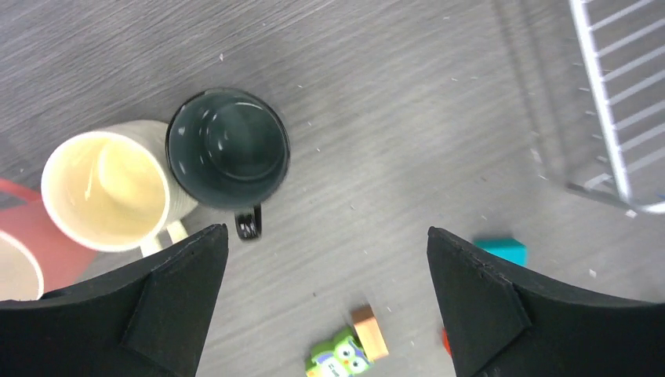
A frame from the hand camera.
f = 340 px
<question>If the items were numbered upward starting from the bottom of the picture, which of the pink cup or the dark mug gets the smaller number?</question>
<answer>the pink cup</answer>
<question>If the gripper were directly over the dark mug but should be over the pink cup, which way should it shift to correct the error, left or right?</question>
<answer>left</answer>
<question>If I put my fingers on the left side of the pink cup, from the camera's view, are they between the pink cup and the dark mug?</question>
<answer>no</answer>
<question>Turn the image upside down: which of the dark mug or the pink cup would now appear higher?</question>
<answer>the pink cup</answer>
